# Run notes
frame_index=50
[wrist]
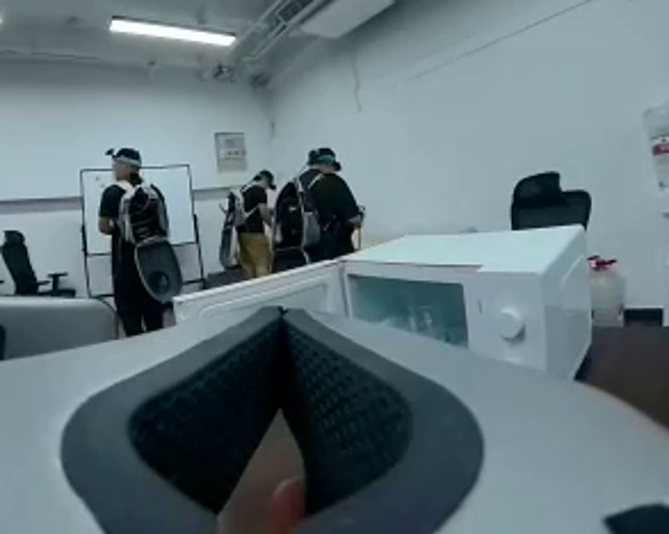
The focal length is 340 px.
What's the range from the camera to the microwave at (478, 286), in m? 0.52 meters
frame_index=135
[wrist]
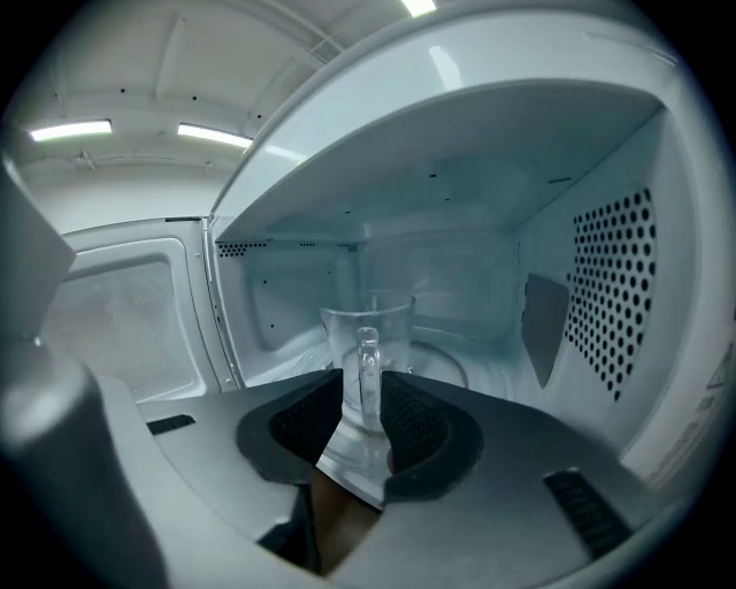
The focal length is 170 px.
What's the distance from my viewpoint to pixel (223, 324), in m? 0.17 meters
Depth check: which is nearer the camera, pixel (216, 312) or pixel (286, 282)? Pixel (216, 312)
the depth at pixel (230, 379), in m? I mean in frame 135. 0.18 meters
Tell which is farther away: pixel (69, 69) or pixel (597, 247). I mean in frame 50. Pixel (69, 69)
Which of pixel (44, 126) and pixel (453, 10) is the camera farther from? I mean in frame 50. Pixel (44, 126)
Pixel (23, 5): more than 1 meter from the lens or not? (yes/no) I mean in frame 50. Yes
